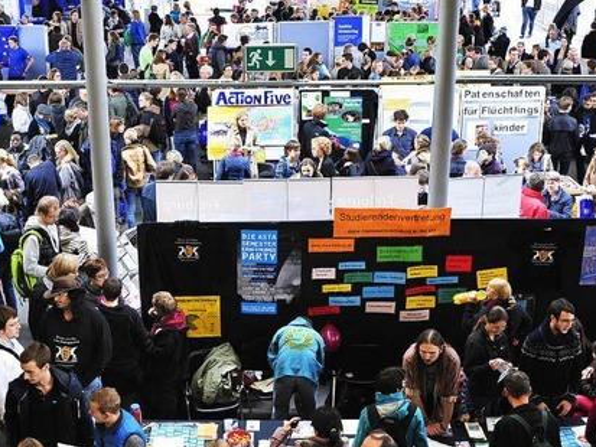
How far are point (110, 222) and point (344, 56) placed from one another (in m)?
11.0

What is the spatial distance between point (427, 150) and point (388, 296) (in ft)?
11.0

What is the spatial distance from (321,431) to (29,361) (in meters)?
1.67

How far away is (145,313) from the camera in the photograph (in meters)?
7.55

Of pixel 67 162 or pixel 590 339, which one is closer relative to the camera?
pixel 590 339

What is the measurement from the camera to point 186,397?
6993 mm

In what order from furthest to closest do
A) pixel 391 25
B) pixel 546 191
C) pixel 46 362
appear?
pixel 391 25 > pixel 546 191 > pixel 46 362

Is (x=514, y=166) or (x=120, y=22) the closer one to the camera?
(x=514, y=166)

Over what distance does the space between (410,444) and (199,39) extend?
1813 centimetres

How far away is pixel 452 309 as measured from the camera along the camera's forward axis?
7.74m

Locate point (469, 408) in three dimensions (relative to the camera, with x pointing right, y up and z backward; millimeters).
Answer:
(1201, -1299, -6162)

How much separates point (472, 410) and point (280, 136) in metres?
6.20

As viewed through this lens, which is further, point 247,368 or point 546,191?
point 546,191

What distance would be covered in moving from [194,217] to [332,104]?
16.4 feet

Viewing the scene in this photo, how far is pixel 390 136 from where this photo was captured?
38.1 feet

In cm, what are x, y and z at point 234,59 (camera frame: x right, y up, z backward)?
(-139, 357, -1914)

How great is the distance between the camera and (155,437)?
5.78 metres

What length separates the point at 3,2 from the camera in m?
26.2

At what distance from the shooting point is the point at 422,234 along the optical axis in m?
7.57

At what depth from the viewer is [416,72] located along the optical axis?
17571 millimetres

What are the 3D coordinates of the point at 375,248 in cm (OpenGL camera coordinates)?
(67, -22, -757)

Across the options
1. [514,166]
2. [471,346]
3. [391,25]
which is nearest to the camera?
[471,346]

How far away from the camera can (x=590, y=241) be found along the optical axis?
307 inches
